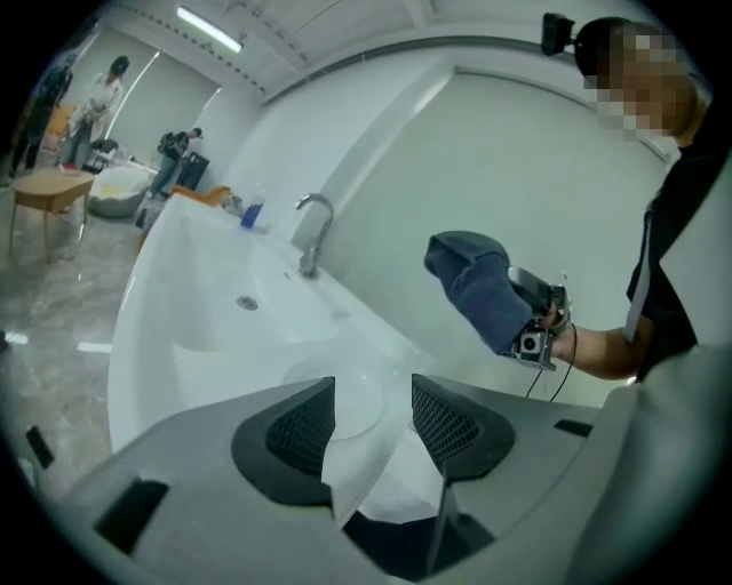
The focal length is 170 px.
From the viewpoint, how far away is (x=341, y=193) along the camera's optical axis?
2.642ft

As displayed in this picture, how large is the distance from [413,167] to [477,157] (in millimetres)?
309

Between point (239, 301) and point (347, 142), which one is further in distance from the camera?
point (347, 142)

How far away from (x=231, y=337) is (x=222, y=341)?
0.087ft

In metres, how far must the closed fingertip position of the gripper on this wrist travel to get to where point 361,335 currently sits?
0.36

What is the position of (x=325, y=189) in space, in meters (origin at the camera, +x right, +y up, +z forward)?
(-0.213, 0.488, 0.732)

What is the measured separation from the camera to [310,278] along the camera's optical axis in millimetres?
580

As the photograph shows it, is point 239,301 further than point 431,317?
No

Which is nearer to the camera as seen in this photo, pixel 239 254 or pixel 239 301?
pixel 239 301

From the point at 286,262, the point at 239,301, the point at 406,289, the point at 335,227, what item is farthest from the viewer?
the point at 335,227

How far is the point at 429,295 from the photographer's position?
63.9cm

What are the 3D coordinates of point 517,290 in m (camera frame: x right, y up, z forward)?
(0.166, 0.002, 0.161)

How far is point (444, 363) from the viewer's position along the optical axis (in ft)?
1.90

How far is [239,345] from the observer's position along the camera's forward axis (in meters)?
0.33

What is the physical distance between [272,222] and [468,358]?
1113 mm

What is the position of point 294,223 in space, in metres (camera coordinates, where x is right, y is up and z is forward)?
(-0.360, 0.326, 0.748)

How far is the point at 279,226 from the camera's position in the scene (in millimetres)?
790

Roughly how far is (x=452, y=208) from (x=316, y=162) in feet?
2.44

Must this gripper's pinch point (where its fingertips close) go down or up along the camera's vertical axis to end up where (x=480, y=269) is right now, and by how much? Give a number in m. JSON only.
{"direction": "up", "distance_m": 0.077}

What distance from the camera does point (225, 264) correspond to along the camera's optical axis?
52.5cm

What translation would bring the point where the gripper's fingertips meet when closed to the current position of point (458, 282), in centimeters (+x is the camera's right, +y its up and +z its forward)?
(8.6, 6.4, 6.5)

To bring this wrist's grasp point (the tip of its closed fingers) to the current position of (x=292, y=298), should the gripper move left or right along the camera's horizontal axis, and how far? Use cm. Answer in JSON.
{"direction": "left", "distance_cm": 24.4}

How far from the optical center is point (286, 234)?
0.76 meters

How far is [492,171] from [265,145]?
2.04 metres

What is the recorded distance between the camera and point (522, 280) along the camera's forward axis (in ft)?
0.52

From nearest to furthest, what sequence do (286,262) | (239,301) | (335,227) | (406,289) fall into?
(239,301), (286,262), (406,289), (335,227)

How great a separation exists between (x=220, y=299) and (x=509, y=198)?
1071 mm
